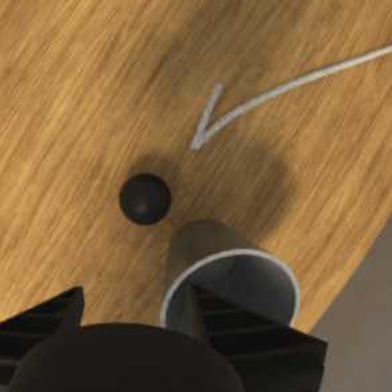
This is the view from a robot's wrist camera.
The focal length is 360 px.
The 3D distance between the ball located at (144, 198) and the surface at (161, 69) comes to 102 mm.
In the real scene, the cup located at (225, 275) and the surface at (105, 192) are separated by 125 mm, point to point.
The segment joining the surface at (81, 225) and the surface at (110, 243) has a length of 29 mm.
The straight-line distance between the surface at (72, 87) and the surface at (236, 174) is 150 mm.
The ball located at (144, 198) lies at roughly 252 mm from the camera.
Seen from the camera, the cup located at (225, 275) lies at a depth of 314 mm.
